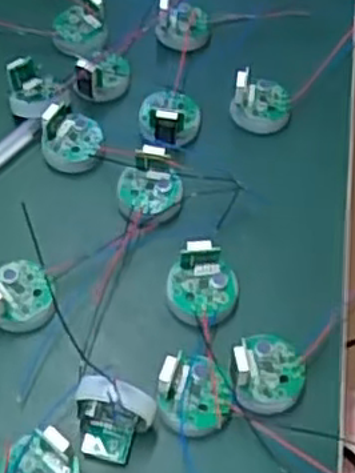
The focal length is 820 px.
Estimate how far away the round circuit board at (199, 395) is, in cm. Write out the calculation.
Opposite edges: (195, 354), (195, 439)
True size ≈ 2.8 cm
Apparent size = 439 − 354 = 85 px
Depth = focal length × true size ÷ apparent size = 820 × 2.8 ÷ 85 = 27.0 cm
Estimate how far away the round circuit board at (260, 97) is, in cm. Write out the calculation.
Opposite edges: (249, 67), (249, 133)
True size ≈ 2.8 cm
Apparent size = 133 − 67 = 66 px
Depth = focal length × true size ÷ apparent size = 820 × 2.8 ÷ 66 = 34.8 cm
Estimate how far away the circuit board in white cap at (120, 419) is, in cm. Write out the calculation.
Opposite edges: (115, 379), (115, 465)
True size ≈ 2.7 cm
Apparent size = 465 − 379 = 86 px
Depth = focal length × true size ÷ apparent size = 820 × 2.7 ÷ 86 = 25.7 cm
